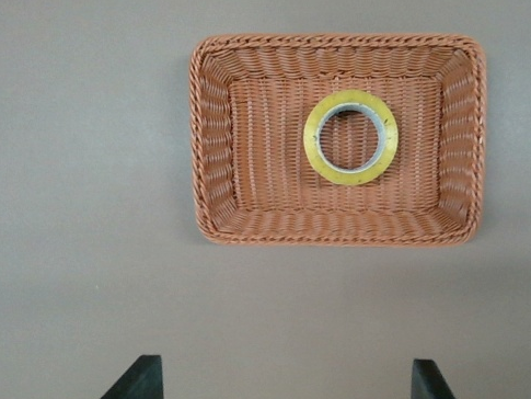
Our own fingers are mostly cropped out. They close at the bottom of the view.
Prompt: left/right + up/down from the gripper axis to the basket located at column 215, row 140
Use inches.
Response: 4.5 in to the left, then 5.1 in up

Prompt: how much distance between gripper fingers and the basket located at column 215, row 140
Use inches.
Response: 16.4 in

